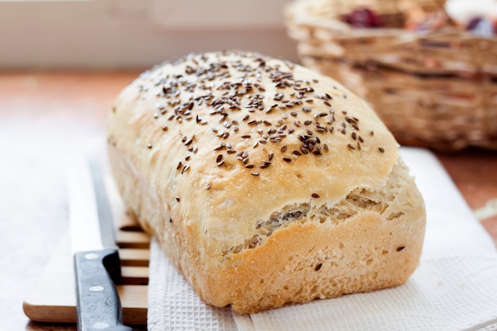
### Hey, how wide's the loaf of bread at [264, 182], in cm? Reply in plain English.
roughly 13.7 cm

### For this image, determine the depth of the wooden cutting board at [63, 282]. (Unit: cm) Reply in plain English.
Estimated at 56.8 cm.

### Distance of the loaf of bread at [264, 182] from the lens, in cm? Reply in plain English.
It's roughly 51.7 cm from the lens.

